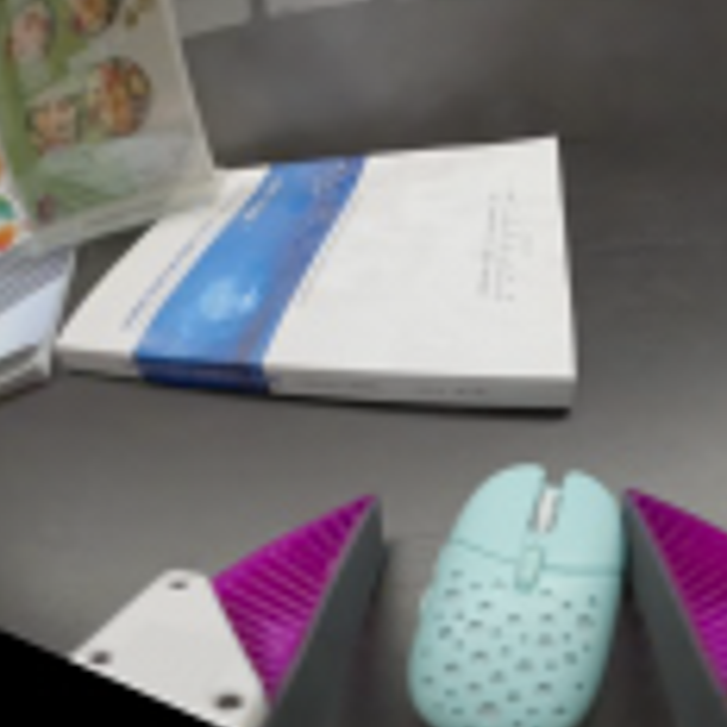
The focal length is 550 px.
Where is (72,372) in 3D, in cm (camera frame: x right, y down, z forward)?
(-19.1, 1.2, 31.7)

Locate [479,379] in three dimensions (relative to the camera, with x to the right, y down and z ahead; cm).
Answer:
(4.9, 0.7, 23.2)

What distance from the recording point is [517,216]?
0.308 m

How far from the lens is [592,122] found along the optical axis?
1.391 ft

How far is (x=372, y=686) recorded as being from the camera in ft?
0.539

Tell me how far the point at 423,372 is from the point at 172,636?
0.549 feet

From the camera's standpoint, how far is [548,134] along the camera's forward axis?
43.6 centimetres

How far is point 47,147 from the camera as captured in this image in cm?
37.7

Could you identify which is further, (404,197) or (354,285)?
(404,197)

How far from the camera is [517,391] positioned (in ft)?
0.757

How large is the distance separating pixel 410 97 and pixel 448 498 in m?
0.344

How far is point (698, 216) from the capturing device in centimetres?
32.6

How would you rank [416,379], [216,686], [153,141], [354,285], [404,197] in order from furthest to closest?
1. [153,141]
2. [404,197]
3. [354,285]
4. [416,379]
5. [216,686]

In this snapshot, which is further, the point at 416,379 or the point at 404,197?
the point at 404,197

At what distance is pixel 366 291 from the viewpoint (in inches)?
11.17

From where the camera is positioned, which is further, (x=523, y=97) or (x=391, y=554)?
(x=523, y=97)

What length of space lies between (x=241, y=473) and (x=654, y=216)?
31.4cm

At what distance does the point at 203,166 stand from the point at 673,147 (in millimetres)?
411

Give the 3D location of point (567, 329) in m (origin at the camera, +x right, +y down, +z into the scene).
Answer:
(0.092, -0.015, 0.238)

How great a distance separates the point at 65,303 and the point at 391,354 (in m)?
0.276

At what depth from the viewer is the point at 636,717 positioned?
132 mm

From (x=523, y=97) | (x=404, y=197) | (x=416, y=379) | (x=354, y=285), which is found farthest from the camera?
(x=523, y=97)

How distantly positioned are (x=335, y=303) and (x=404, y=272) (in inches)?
1.62
